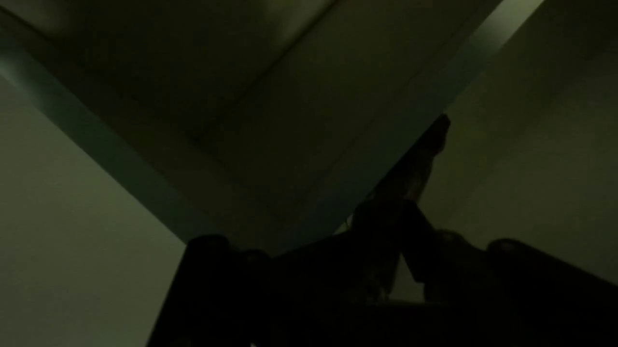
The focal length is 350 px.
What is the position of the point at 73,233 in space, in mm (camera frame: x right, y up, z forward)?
(-303, -74, 453)

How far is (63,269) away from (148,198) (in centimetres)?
43.0

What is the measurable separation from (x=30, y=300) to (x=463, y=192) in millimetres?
611

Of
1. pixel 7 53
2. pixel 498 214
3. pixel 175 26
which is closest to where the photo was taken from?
pixel 7 53

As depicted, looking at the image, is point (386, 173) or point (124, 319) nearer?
point (386, 173)

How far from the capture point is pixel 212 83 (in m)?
0.423

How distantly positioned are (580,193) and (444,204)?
0.205 metres

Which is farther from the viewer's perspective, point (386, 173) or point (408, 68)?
point (408, 68)

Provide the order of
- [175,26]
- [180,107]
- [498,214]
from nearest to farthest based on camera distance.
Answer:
[175,26] → [180,107] → [498,214]

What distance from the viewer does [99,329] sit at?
0.494 metres

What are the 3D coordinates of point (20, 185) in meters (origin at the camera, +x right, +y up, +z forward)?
(-0.334, -0.012, 0.409)

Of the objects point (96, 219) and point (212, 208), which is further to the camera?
point (96, 219)

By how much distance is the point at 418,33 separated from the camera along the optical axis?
55.0 cm

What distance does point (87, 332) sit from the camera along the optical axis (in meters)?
0.489

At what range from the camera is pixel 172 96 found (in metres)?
0.364

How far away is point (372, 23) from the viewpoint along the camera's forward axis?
0.553 meters

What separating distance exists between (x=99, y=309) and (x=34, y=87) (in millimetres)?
457

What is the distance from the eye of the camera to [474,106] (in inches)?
21.85

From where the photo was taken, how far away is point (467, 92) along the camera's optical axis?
557mm

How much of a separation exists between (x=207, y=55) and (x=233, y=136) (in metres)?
0.183

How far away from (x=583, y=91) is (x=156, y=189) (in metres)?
0.653

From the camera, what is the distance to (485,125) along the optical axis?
21.72 inches

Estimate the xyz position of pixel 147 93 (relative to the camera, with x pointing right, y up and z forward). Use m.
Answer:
(-0.149, 0.075, 0.323)
